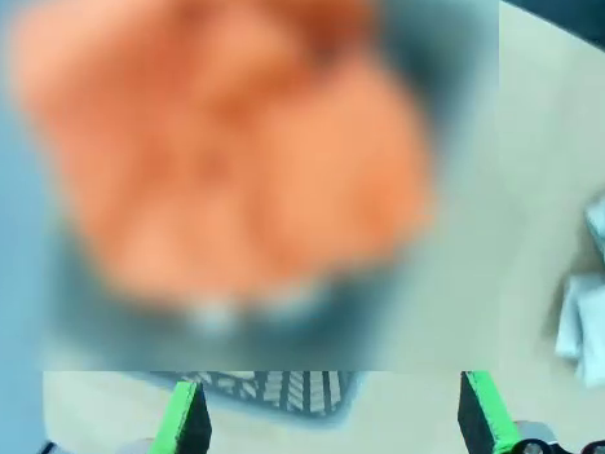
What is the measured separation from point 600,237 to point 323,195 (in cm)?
30.1

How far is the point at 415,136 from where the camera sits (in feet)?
0.94

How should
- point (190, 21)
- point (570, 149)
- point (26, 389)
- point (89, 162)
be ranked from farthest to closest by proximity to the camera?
point (26, 389)
point (570, 149)
point (89, 162)
point (190, 21)

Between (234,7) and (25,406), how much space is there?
71.31 inches

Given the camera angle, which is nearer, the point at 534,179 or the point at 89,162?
the point at 89,162

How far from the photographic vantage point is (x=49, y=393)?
457 millimetres

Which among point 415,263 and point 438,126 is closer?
point 438,126

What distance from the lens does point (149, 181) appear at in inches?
10.34

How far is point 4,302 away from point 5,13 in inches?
37.98

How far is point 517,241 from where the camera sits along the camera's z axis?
0.40m

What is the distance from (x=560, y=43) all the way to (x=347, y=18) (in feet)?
0.75

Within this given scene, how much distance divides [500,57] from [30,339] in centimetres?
162.7

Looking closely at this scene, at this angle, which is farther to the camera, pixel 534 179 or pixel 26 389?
pixel 26 389

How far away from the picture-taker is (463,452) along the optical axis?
1.479 ft

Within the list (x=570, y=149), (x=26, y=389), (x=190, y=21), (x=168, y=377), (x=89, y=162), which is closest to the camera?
(x=190, y=21)

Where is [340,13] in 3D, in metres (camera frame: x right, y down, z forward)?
(0.022, -0.130, 0.265)

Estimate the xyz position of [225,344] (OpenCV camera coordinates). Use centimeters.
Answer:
(-6.3, 9.5, 36.8)

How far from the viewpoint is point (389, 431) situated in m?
0.45

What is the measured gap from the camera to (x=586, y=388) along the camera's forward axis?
1.412 ft

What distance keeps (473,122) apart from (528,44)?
0.09 m

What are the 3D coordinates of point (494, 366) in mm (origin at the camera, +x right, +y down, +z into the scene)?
(192, 140, 428)

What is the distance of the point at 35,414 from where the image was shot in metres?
1.49

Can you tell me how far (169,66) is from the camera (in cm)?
24.0
